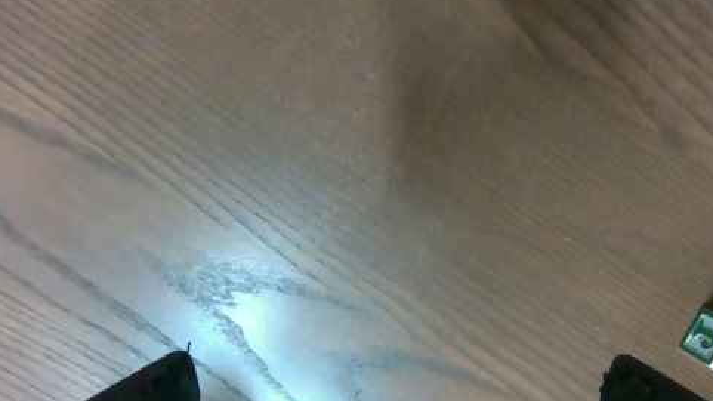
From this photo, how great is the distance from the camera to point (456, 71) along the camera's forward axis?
0.894 feet

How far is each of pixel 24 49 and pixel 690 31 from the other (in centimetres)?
37.7

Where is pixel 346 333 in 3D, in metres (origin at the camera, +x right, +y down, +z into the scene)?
(-0.005, 0.078, 0.281)

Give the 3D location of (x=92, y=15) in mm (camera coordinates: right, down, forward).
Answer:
(-142, -100, 274)

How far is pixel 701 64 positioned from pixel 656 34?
0.03 m

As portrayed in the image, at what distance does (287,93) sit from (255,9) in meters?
0.05

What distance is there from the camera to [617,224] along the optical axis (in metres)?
0.28

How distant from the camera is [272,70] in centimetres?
27.4

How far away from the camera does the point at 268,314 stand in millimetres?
281

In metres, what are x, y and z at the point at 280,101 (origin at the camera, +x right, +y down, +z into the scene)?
(-0.042, -0.055, 0.275)

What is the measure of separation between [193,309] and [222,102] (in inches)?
4.65

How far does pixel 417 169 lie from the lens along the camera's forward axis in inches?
10.85

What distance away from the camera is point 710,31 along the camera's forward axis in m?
0.27

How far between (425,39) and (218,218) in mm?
155

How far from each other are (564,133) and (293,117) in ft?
0.52

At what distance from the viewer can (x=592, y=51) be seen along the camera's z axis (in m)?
0.27

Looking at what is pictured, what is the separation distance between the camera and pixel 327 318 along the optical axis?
281 mm

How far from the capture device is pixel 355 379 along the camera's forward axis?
283 mm
